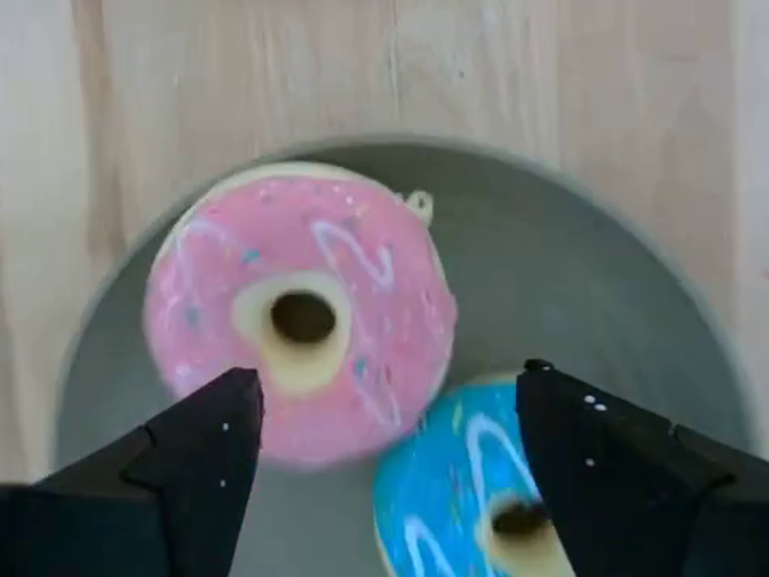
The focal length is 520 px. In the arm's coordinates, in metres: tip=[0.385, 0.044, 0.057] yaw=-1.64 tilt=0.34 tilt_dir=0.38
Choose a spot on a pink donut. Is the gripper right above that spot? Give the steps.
Pink donut: at (300, 314)
Spot straight below the gripper: (393, 364)
Error right in the picture: about -0.024 m
Error up in the picture: about 0.010 m
Picture right, in the arm's axes = (cos(yaw), sin(yaw)) = (cos(-1.64), sin(-1.64)) = (-0.069, -0.998)
Picture up, in the arm's axes = (-sin(yaw), cos(yaw)) = (0.998, -0.069)
Move = error right * picture right + error up * picture up = -0.024 * (-0.069, -0.998) + 0.010 * (0.998, -0.069) = (0.012, 0.023) m
Target = tip + move = (0.385, 0.044) + (0.012, 0.023) = (0.397, 0.067) m
Distance to move = sqrt(0.012^2 + 0.023^2) = 0.026 m
Lined up (within 0.02 m)? 0.026 >= 0.02, so no
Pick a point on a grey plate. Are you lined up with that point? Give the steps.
Grey plate: at (624, 305)
Spot straight below the gripper: (393, 364)
Error right in the picture: about 0.065 m
Error up in the picture: about 0.013 m
Picture right, in the arm's axes = (cos(yaw), sin(yaw)) = (cos(-1.64), sin(-1.64)) = (-0.069, -0.998)
Picture up, in the arm's axes = (-sin(yaw), cos(yaw)) = (0.998, -0.069)
Move = error right * picture right + error up * picture up = 0.065 * (-0.069, -0.998) + 0.013 * (0.998, -0.069) = (0.008, -0.066) m
Target = tip + move = (0.385, 0.044) + (0.008, -0.066) = (0.393, -0.022) m
Distance to move = sqrt(0.008^2 + (-0.066)^2) = 0.066 m
Lined up (within 0.02 m)? 0.066 >= 0.02, so no
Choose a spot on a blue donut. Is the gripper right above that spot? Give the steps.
Blue donut: at (471, 491)
Spot straight below the gripper: (393, 364)
Error right in the picture: about 0.020 m
Error up in the picture: about -0.034 m
Picture right, in the arm's axes = (cos(yaw), sin(yaw)) = (cos(-1.64), sin(-1.64)) = (-0.069, -0.998)
Picture up, in the arm's axes = (-sin(yaw), cos(yaw)) = (0.998, -0.069)
Move = error right * picture right + error up * picture up = 0.020 * (-0.069, -0.998) + (-0.034) * (0.998, -0.069) = (-0.035, -0.018) m
Target = tip + move = (0.385, 0.044) + (-0.035, -0.018) = (0.350, 0.026) m
Distance to move = sqrt((-0.035)^2 + (-0.018)^2) = 0.039 m
Lined up (within 0.02 m)? 0.039 >= 0.02, so no
